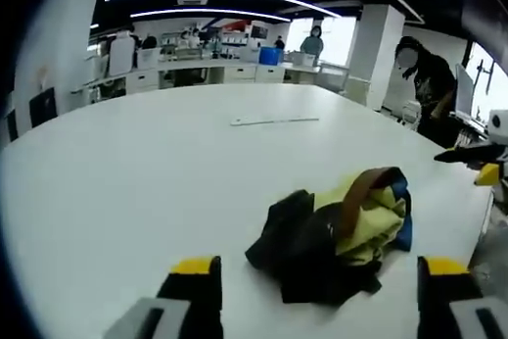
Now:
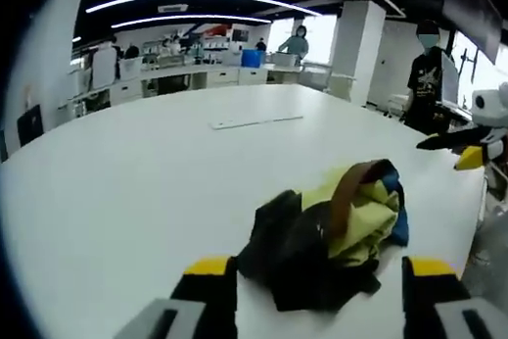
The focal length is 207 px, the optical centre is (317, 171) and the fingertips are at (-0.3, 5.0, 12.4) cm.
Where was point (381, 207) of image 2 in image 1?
[388, 212]
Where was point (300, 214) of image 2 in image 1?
[311, 213]
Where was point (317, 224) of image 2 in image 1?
[328, 223]
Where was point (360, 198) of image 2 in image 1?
[369, 202]
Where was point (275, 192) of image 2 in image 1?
[288, 191]
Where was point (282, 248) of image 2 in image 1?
[292, 244]
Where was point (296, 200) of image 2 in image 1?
[308, 199]
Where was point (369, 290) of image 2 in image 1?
[370, 290]
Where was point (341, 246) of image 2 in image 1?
[348, 245]
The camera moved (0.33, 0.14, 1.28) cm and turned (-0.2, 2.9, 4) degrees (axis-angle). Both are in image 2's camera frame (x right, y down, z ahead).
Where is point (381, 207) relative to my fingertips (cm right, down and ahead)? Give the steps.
Match in image 1: (388, 212)
Lens distortion: small
With the camera's turn undone = (388, 212) rotated by (0.2, -2.9, -4) degrees = (379, 206)
Shift in x = 379 - 381 = -2 px, too small to triangulate
Depth ≈ 22.5 cm
Right of the camera ≈ 7.2 cm
Down from the camera ≈ 4.0 cm
Offset = (right, down, depth) - fingertips = (7.2, 4.0, 22.5) - (-0.3, 5.0, 12.4) = (7.5, -1.0, 10.1) cm
Between the fingers? no
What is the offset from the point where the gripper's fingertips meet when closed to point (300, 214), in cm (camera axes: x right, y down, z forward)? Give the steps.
Match in image 1: (311, 213)
Lens distortion: small
With the camera's turn undone = (311, 213) rotated by (0.2, -2.9, -4) degrees = (303, 213)
Shift in x = 303 - 300 = 3 px, too small to triangulate
Depth ≈ 20.3 cm
Right of the camera = (x - centre x) · depth / focal length = (300 - 317) · 20.3 / 207 = -1.7 cm
Down from the camera = (y - centre y) · depth / focal length = (214 - 171) · 20.3 / 207 = 4.2 cm
Offset = (right, down, depth) - fingertips = (-1.7, 4.2, 20.3) - (-0.3, 5.0, 12.4) = (-1.4, -0.8, 7.9) cm
Between the fingers? no
